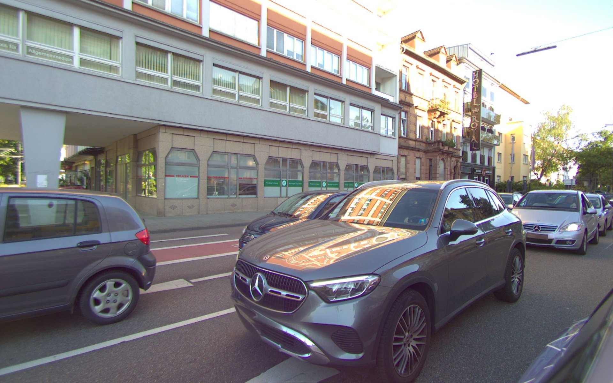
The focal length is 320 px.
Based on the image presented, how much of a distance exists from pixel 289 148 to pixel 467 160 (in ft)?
85.3

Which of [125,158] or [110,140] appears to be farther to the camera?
[110,140]

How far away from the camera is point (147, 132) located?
50.4 ft

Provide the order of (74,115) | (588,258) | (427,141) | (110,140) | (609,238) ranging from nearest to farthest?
(588,258) → (609,238) → (74,115) → (110,140) → (427,141)

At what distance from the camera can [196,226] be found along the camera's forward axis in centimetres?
1197

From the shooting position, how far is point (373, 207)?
480 centimetres

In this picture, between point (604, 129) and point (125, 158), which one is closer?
point (125, 158)

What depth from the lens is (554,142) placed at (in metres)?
45.9

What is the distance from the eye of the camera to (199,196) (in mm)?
15406

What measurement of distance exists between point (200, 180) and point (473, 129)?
31.1m

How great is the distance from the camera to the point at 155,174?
48.6 feet

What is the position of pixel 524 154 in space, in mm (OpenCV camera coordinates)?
(31058, -4422, 44328)

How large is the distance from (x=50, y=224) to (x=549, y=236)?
401 inches

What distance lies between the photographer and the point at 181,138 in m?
14.8

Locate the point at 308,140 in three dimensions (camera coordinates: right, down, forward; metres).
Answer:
(0.37, -2.78, 19.54)

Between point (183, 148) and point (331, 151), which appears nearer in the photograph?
point (183, 148)

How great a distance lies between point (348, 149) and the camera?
74.2 feet

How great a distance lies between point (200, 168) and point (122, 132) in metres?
5.12

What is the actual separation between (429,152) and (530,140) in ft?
89.1

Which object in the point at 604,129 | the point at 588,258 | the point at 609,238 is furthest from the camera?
the point at 604,129

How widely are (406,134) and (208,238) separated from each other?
22880 millimetres

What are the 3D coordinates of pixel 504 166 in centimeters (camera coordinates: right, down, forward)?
(2887, -296, 4516)

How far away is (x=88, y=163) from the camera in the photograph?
3015 cm
